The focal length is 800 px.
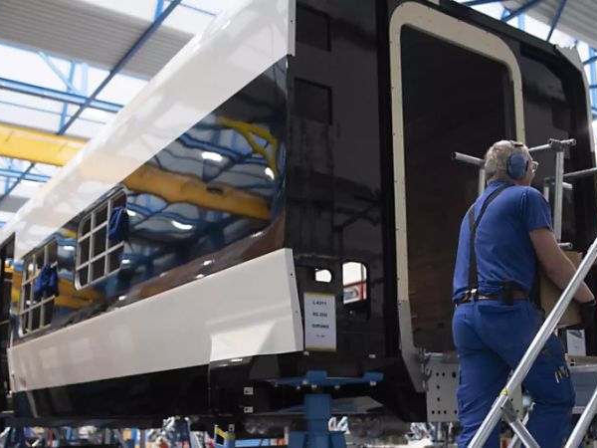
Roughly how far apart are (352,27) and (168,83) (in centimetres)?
171

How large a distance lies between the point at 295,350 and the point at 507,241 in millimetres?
1088

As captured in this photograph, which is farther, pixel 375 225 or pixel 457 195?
pixel 457 195

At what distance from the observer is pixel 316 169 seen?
404 centimetres

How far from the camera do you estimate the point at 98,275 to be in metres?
6.55

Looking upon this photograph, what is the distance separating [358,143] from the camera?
4219mm

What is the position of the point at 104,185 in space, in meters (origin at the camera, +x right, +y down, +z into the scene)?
(-1.55, -0.31, 6.59)

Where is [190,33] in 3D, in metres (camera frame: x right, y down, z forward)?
(-1.83, -3.24, 13.82)

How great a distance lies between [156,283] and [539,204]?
2.70 metres

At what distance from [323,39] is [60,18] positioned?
984 cm

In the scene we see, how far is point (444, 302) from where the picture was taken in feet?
18.7

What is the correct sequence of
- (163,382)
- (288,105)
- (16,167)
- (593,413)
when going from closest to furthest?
(593,413)
(288,105)
(163,382)
(16,167)

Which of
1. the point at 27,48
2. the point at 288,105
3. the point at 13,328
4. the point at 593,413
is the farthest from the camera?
the point at 27,48

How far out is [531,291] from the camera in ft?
11.8

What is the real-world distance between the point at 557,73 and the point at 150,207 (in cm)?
295

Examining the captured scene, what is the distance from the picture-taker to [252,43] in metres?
4.37

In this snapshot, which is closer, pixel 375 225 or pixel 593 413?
pixel 593 413

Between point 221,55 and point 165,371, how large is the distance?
1999 mm

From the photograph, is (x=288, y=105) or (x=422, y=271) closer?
(x=288, y=105)

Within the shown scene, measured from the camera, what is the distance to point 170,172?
5.30 m

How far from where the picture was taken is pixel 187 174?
5.04 m

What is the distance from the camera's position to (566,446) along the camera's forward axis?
306 centimetres

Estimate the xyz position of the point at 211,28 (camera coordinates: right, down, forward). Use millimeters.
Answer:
(-538, -1214, 5040)
